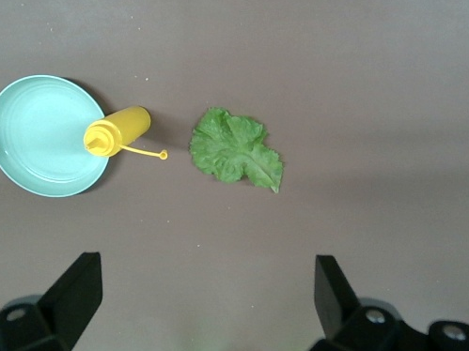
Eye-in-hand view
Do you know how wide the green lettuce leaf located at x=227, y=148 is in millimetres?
140
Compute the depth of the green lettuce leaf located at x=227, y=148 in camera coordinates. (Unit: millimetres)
574
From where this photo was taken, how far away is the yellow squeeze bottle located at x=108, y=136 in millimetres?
435
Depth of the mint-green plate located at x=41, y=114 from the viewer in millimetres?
581
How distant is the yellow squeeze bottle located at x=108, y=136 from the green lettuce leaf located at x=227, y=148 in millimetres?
198
